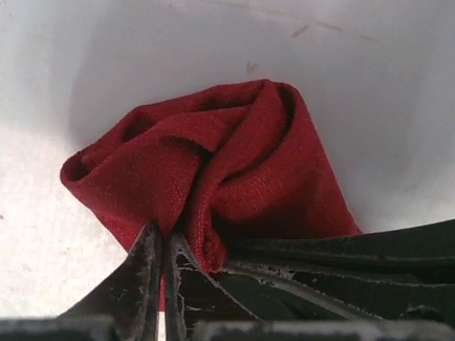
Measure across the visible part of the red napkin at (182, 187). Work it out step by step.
True size ≈ 7.7 cm
Edges: (93, 212), (323, 149)
Apparent size = √((323 - 93)² + (212 - 149)²) = 238 px
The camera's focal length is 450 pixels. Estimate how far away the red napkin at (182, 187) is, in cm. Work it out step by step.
Depth = focal length · true size / apparent size = 450 · 7.7 / 238 = 14.6 cm
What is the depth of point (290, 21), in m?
0.145
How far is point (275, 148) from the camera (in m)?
0.143
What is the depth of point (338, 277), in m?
0.129
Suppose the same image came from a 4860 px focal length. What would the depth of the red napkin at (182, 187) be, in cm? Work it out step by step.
Depth = focal length · true size / apparent size = 4860 · 7.7 / 238 = 157.2 cm
